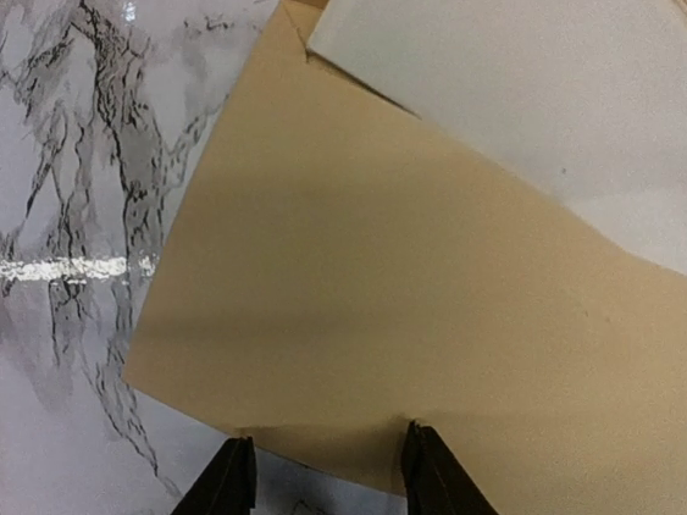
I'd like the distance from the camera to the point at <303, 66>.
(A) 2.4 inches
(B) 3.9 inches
(B)
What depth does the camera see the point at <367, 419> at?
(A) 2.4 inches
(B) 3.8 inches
(B)
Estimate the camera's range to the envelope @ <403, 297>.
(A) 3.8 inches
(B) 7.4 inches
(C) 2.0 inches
(A)
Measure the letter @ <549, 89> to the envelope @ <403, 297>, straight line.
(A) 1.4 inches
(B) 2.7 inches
(B)
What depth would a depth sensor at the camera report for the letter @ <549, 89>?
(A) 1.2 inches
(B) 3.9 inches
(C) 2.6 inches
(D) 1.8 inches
(B)
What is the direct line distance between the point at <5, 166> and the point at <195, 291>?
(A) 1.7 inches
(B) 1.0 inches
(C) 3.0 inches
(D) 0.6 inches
(C)
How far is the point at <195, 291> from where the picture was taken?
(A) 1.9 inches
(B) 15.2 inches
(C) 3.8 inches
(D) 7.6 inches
(C)
